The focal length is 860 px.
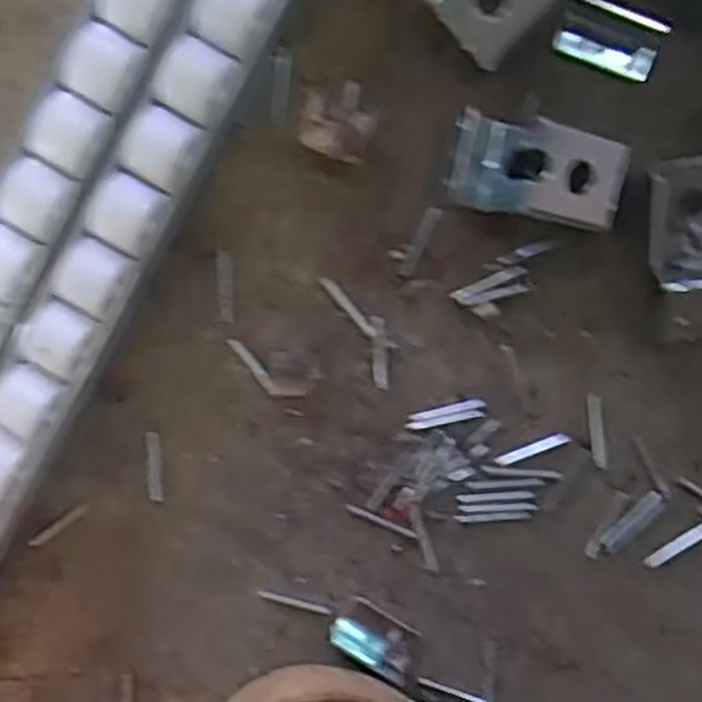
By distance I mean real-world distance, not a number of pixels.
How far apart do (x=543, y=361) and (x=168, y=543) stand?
0.733 ft

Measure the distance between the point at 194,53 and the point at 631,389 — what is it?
0.27 metres

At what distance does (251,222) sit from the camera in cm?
44.8

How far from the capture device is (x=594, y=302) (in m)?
0.45

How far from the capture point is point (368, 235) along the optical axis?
0.45 m

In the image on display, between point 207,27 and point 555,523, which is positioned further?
point 555,523

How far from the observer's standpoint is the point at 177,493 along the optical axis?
1.509ft

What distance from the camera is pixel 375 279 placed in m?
0.45

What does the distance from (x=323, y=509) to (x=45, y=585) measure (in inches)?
6.39

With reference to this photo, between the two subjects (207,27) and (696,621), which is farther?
(696,621)

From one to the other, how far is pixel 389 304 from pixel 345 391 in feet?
0.17

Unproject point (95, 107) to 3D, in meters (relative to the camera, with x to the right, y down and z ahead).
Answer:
(-0.121, -0.116, 0.409)

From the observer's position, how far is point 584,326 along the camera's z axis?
0.45 m

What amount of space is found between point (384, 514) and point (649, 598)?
0.477 ft

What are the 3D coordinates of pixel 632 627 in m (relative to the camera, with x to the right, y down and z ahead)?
(0.149, 0.147, 0.458)

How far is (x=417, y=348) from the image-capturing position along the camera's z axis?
0.45 meters

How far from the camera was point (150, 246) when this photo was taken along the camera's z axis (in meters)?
0.42

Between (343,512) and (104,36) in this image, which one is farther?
(343,512)

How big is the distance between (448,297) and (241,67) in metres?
0.15

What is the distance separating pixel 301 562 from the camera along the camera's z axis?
1.512ft

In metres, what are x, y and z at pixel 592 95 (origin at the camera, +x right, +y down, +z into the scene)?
(0.120, -0.127, 0.442)
